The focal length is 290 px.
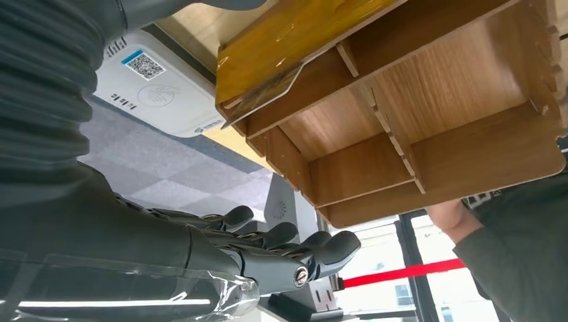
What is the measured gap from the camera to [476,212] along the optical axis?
822 millimetres

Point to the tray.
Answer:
(428,168)

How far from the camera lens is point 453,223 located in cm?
81.0

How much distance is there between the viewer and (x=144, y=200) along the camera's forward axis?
9.387ft

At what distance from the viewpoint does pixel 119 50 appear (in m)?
0.214

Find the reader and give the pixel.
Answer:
(160,87)

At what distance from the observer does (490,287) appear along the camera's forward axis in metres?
0.726
